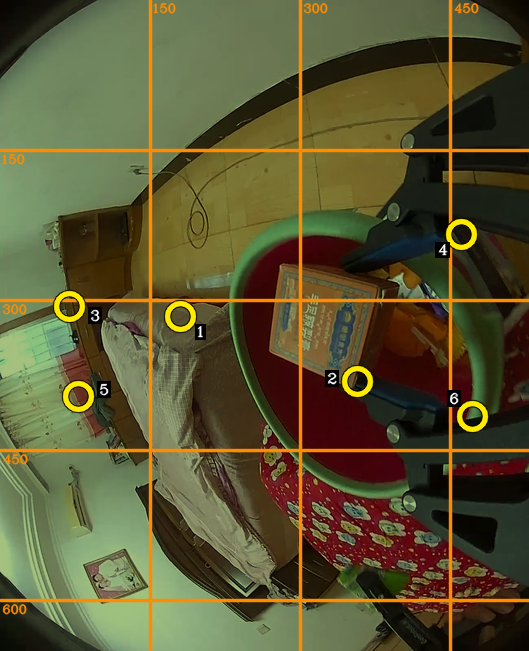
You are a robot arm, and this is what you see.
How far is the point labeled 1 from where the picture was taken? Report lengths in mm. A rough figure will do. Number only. 975
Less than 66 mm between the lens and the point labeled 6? No.
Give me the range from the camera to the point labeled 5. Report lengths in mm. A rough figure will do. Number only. 2343
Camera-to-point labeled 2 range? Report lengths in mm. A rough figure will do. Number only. 101
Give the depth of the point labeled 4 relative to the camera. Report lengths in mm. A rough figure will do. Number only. 274
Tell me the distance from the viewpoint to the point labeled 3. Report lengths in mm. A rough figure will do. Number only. 2220
